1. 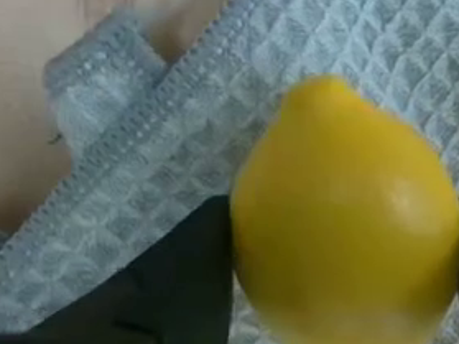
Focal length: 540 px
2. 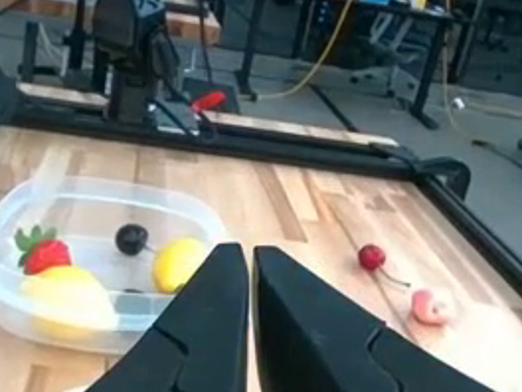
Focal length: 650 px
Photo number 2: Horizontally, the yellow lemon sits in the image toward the left.
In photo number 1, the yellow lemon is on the right.
